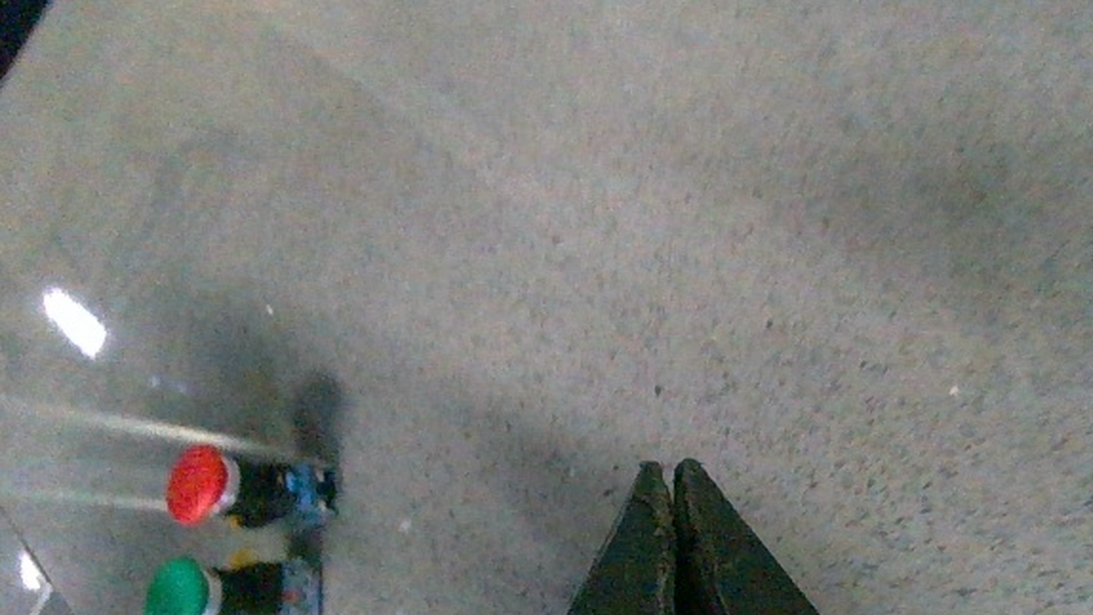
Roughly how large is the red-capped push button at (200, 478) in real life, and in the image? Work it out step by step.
True size ≈ 3.5 cm
Endpoints: (200, 446), (200, 522)
Size in the image = 522 - 446 = 76 px
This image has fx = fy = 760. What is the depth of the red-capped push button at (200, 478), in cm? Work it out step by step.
Depth = focal length * true size / size in the image = 760 * 3.5 / 76 = 35.0 cm
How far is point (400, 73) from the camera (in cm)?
48.5
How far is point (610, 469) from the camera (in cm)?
33.3
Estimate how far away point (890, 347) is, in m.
0.292
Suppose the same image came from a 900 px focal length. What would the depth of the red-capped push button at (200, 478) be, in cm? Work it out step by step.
Depth = focal length * true size / size in the image = 900 * 3.5 / 76 = 41.4 cm
